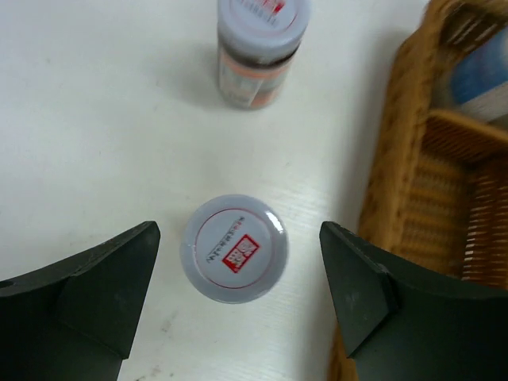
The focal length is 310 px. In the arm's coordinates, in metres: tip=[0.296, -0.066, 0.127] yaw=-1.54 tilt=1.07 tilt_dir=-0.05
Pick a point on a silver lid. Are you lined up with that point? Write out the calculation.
Silver lid: at (233, 250)
Where the gripper would land if lowered vertically: (233, 232)
Gap right in the image ≈ 0.000 m
Gap up in the image ≈ -0.010 m
Image right, in the arm's axes = (cos(yaw), sin(yaw)) = (cos(-1.54), sin(-1.54)) = (0.031, -1.000)
Image up, in the arm's axes = (-sin(yaw), cos(yaw)) = (1.000, 0.031)
Move = gap right × image right + gap up × image up = 0.000 × (0.031, -1.000) + (-0.010) × (1.000, 0.031) = (-0.010, 0.000) m
New position = tip + move = (0.296, -0.066) + (-0.010, 0.000) = (0.286, -0.066) m
Length of the move = √((-0.010)² + 0.000²) = 0.010 m
Lined up (within 0.02 m)? 0.010 < 0.02, so yes
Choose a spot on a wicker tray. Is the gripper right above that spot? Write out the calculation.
Wicker tray: at (434, 210)
Where the gripper would land if lowered vertically: (233, 232)
Gap right in the image ≈ 0.190 m
Gap up in the image ≈ 0.025 m
Image right, in the arm's axes = (cos(yaw), sin(yaw)) = (cos(-1.54), sin(-1.54)) = (0.031, -1.000)
Image up, in the arm's axes = (-sin(yaw), cos(yaw)) = (1.000, 0.031)
Move = gap right × image right + gap up × image up = 0.190 × (0.031, -1.000) + 0.025 × (1.000, 0.031) = (0.031, -0.189) m
New position = tip + move = (0.296, -0.066) + (0.031, -0.189) = (0.327, -0.255) m
Length of the move = √(0.031² + (-0.189)²) = 0.192 m
Lined up (within 0.02 m)? 0.192 ≥ 0.02, so no
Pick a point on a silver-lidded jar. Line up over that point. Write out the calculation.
Silver-lidded jar: at (259, 32)
Where the gripper would land if lowered vertically: (233, 232)
Gap right in the image ≈ 0.017 m
Gap up in the image ≈ 0.129 m
Image right, in the arm's axes = (cos(yaw), sin(yaw)) = (cos(-1.54), sin(-1.54)) = (0.031, -1.000)
Image up, in the arm's axes = (-sin(yaw), cos(yaw)) = (1.000, 0.031)
Move = gap right × image right + gap up × image up = 0.017 × (0.031, -1.000) + 0.129 × (1.000, 0.031) = (0.130, -0.013) m
New position = tip + move = (0.296, -0.066) + (0.130, -0.013) = (0.426, -0.079) m
Length of the move = √(0.130² + (-0.013)²) = 0.131 m
Lined up to begin with (within 0.02 m)? 0.131 ≥ 0.02, so no
